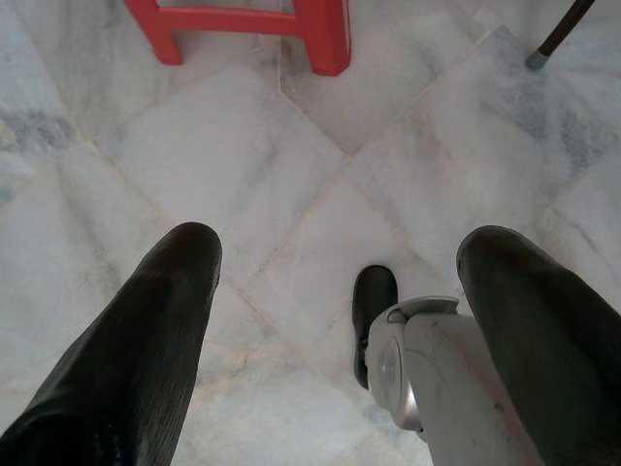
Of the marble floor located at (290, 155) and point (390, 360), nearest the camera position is point (390, 360).
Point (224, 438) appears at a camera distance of 63.6 cm.
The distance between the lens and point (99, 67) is 68.4 cm.
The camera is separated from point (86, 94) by 68.3 cm.
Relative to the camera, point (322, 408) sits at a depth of 62.4 cm.
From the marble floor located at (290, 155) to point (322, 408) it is 41.2 cm.
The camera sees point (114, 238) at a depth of 66.5 cm.
